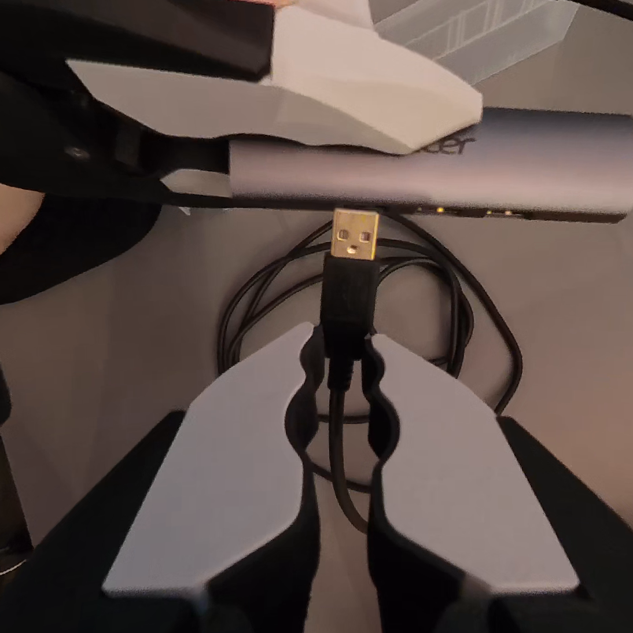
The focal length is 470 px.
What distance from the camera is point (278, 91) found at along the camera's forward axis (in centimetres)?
10.3

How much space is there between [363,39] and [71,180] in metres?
0.100

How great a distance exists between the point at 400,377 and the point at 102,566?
67 millimetres

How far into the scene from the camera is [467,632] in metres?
0.053

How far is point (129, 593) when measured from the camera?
0.062m

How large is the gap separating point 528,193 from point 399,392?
0.067 meters

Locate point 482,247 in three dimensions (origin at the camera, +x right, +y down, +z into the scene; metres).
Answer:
(0.115, -0.044, 0.309)

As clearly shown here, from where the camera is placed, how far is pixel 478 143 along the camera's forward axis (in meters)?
0.124

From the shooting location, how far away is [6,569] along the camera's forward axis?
34.5 centimetres

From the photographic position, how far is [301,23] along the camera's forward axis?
101 millimetres

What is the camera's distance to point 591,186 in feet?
0.403

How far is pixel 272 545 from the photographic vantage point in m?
0.067

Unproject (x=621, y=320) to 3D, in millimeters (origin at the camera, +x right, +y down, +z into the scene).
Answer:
(193, 4, 277)

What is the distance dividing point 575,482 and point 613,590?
0.065ft
